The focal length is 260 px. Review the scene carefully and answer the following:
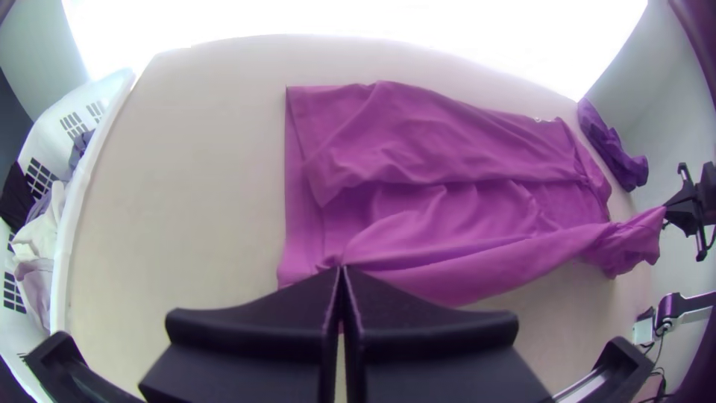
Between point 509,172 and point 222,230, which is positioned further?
point 509,172

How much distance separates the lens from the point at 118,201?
0.675 ft

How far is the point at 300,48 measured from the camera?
35.0cm

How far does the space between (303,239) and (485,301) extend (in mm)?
187

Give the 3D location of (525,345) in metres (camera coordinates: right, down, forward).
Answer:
(0.201, 0.151, 0.195)

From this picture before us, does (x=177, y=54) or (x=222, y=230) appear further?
(x=177, y=54)

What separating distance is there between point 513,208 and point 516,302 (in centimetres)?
11.2

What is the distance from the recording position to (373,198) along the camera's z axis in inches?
9.36

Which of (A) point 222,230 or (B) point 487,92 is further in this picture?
(B) point 487,92

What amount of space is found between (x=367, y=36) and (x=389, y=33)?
2.94 inches

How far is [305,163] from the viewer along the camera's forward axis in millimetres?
249

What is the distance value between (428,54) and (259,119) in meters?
0.341

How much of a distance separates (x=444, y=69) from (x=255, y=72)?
316 mm

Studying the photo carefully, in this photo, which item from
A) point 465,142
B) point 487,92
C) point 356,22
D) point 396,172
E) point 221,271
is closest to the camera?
point 221,271

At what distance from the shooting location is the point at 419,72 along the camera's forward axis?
0.361 metres

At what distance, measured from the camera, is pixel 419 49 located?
40.1cm

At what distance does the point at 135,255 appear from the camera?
7.37 inches

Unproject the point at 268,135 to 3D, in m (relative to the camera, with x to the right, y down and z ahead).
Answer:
(-0.077, -0.077, 0.265)

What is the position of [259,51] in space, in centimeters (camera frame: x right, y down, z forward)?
(-12.7, -24.4, 33.7)

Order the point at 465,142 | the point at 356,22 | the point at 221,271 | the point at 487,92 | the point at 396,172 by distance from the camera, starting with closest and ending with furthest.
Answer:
1. the point at 221,271
2. the point at 396,172
3. the point at 465,142
4. the point at 487,92
5. the point at 356,22

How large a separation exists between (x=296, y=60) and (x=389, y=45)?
0.589 feet

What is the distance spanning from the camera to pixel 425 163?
0.851 feet

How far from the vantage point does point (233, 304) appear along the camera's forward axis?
0.615 ft
